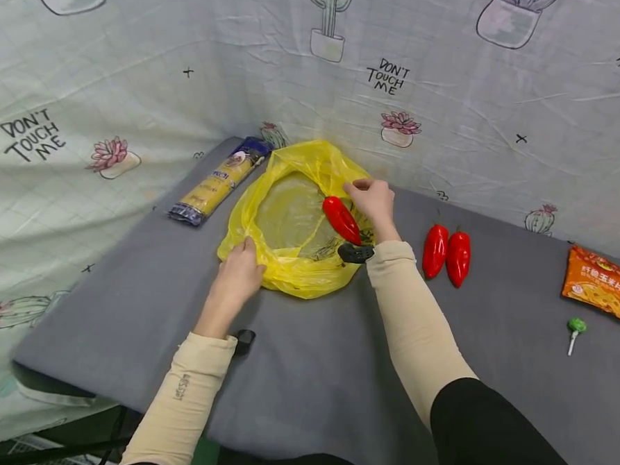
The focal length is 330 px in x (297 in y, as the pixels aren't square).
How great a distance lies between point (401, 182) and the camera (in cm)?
74.7

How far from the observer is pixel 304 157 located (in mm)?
723

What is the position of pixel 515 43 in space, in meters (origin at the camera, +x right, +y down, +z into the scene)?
(0.294, -0.301, 0.437)

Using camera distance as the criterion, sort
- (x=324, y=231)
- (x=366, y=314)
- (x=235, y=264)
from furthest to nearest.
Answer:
(x=324, y=231) > (x=366, y=314) > (x=235, y=264)

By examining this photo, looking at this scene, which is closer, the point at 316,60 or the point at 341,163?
the point at 316,60

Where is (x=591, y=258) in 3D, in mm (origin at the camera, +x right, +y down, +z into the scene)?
(598, 61, 632)

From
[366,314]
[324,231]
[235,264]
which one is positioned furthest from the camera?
[324,231]

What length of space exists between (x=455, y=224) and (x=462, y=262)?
120mm

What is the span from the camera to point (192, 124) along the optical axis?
67.1cm

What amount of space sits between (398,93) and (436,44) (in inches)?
4.16

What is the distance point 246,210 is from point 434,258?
380 mm

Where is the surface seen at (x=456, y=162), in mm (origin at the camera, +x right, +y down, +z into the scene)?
(301, -160, 641)

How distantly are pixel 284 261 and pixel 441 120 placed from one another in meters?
0.41

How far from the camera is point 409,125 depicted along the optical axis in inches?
24.27

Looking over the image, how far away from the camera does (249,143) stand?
0.74 meters

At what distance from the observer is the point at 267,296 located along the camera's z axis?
0.57 meters

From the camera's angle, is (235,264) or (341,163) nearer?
(235,264)

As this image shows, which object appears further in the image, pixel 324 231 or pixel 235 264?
pixel 324 231

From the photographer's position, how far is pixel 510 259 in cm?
64.3

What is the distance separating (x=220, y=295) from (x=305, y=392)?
20.0 cm

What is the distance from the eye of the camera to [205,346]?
41.5cm

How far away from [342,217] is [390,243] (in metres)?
0.21

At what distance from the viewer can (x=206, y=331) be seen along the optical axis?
42.6 centimetres
